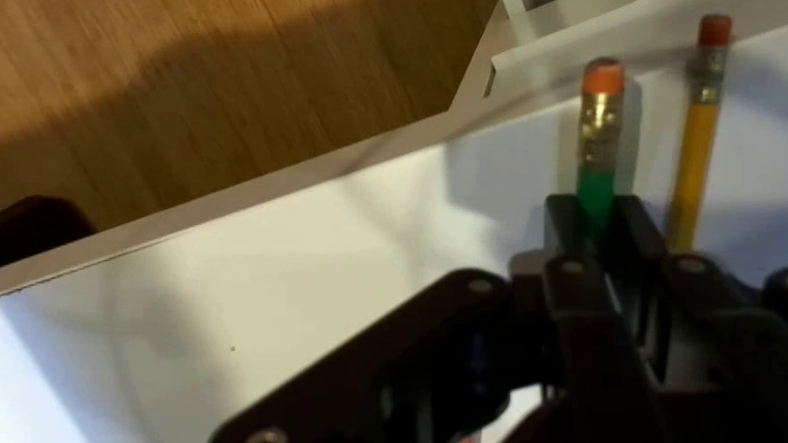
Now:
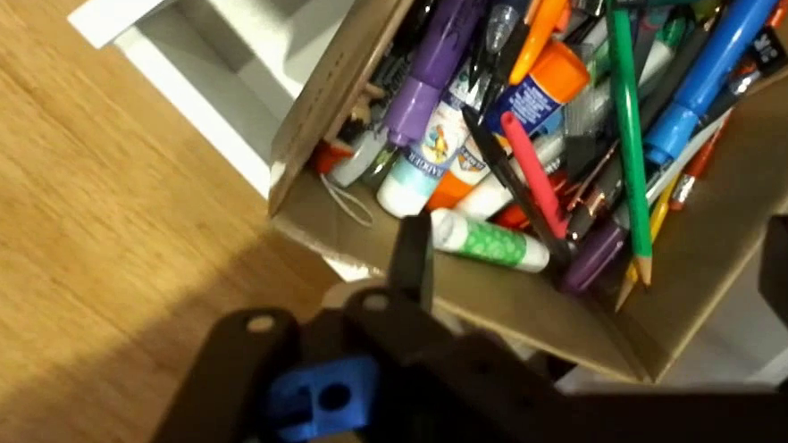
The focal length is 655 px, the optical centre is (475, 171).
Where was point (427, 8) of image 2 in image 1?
out of view
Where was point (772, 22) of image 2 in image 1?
out of view
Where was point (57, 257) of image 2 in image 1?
out of view
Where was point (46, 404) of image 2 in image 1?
[203, 62]
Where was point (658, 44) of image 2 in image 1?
out of view
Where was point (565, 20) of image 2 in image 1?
out of view
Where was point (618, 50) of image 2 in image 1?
out of view
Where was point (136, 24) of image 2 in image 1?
out of view
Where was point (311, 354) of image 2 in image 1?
on the gripper
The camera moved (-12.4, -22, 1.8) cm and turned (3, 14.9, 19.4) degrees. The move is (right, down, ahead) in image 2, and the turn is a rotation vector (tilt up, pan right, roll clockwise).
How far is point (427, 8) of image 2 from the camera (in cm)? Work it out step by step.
In image 1: out of view, so can't triangulate
Estimated depth ≈ 27.1 cm
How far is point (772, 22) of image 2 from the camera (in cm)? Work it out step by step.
In image 1: out of view, so can't triangulate
Estimated depth ≈ 33.3 cm
